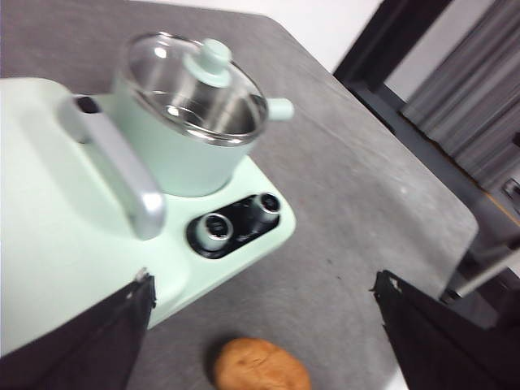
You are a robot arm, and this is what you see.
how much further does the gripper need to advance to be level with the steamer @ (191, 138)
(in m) 0.221
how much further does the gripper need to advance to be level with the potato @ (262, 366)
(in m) 0.163
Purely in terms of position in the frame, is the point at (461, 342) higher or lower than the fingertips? lower
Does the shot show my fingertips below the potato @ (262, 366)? no
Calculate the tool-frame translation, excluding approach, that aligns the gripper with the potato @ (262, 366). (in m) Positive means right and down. -0.005, 0.200
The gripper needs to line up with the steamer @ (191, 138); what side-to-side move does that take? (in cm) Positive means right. -6.8
